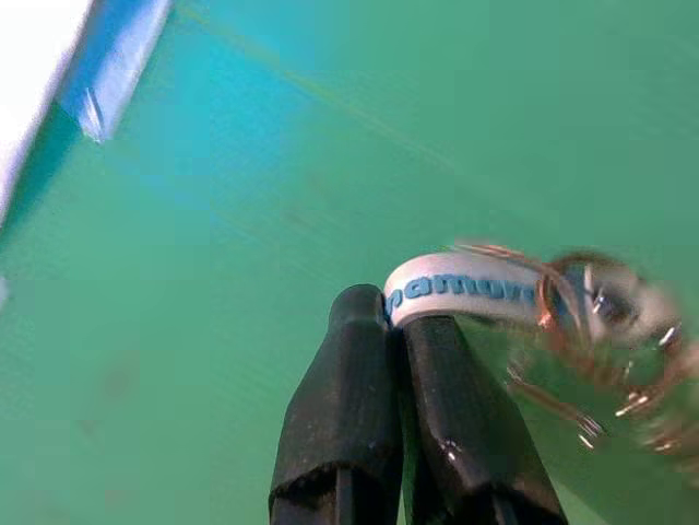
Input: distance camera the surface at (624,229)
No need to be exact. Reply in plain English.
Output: Somewhere near 114mm.
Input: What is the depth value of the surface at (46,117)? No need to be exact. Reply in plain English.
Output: I'd say 126mm.
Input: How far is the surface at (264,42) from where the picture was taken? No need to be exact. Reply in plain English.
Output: That's 120mm.
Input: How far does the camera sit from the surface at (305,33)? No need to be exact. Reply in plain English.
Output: Around 119mm.
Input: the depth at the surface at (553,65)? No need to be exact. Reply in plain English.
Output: About 115mm from the camera.
